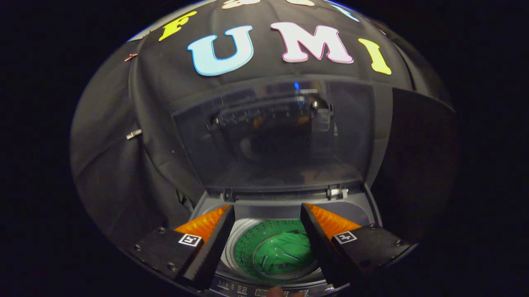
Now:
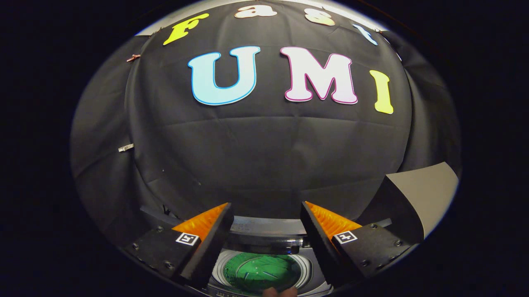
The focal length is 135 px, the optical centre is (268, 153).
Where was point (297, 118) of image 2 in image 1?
[298, 75]
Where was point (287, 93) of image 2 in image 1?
[284, 55]
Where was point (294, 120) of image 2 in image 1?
[293, 74]
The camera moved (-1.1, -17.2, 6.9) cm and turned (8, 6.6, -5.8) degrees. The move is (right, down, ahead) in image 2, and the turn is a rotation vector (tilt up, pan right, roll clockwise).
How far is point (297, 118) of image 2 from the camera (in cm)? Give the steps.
Same point in image 1: (298, 75)
Lens distortion: too large to triangulate
Depth by eye ≈ 47.9 cm
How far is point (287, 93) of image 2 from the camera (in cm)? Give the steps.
Same point in image 1: (284, 55)
Lens distortion: too large to triangulate
Depth by eye ≈ 44.4 cm
